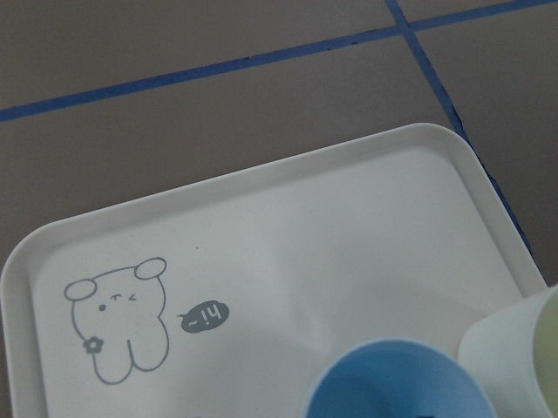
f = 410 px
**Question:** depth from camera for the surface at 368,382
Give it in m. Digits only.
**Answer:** 0.223

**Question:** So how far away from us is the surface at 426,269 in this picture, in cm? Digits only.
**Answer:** 26.0

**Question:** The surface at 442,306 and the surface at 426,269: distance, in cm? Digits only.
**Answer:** 2.5

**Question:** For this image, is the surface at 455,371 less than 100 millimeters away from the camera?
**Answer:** No.

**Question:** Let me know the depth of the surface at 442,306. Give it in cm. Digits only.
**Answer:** 25.2

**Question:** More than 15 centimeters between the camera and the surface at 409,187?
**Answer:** Yes.

